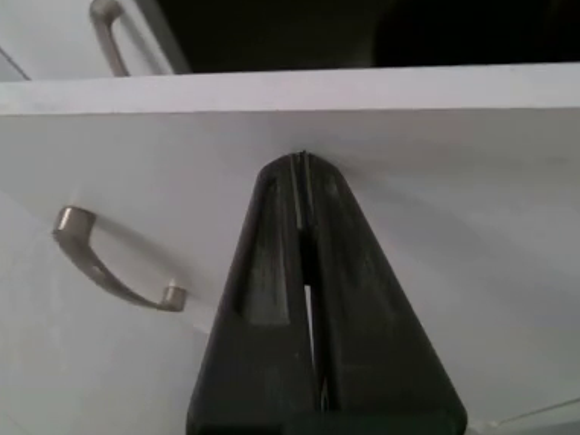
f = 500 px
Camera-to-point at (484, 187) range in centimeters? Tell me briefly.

Maybe 15.5 centimetres.

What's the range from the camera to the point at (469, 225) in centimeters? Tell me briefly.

I'd estimate 17.8 centimetres.

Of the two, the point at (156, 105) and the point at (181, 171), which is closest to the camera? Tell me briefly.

The point at (156, 105), I think.

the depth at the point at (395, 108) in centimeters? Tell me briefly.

It's roughly 12.8 centimetres from the lens.

